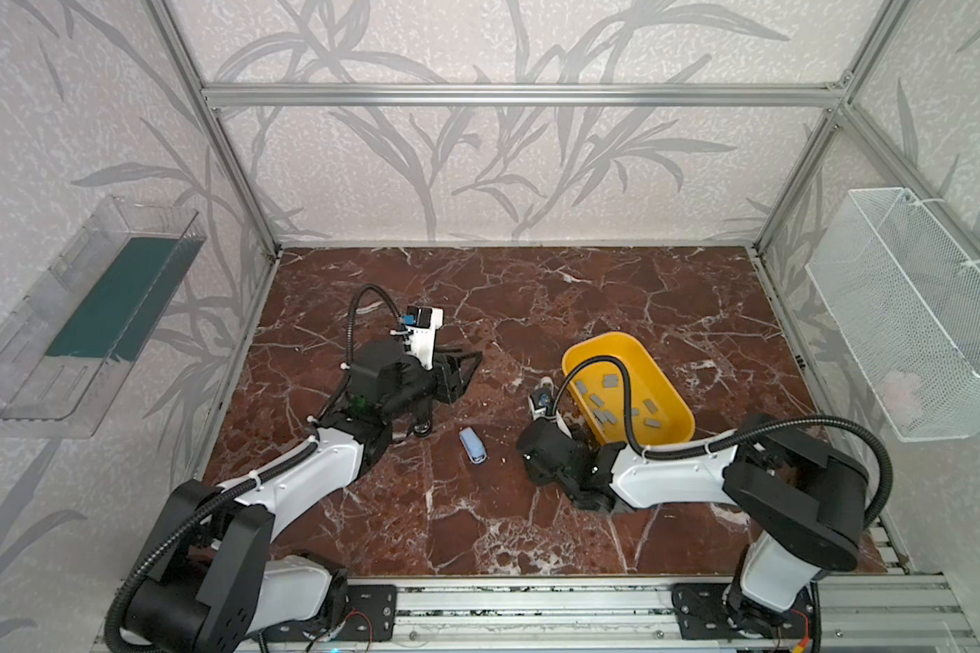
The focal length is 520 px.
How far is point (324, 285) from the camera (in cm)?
116.7
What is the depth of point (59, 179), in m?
0.678
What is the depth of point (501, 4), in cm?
86.5
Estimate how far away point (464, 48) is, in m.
0.917
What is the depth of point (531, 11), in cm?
87.7
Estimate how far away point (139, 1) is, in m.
0.813
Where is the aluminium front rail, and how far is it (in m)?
(853, 611), 0.773 m
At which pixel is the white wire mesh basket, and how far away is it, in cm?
(954, 371), 62.1 cm
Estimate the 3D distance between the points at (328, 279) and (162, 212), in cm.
36.8
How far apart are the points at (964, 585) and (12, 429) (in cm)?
126.0
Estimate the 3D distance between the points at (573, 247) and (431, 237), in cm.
34.7
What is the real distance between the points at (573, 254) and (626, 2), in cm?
53.6
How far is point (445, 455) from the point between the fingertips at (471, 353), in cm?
20.5
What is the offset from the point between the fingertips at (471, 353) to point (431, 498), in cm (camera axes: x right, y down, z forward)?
-6.7, 24.6, 1.7
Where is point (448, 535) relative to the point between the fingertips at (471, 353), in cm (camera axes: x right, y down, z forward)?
-3.5, 29.0, -2.1
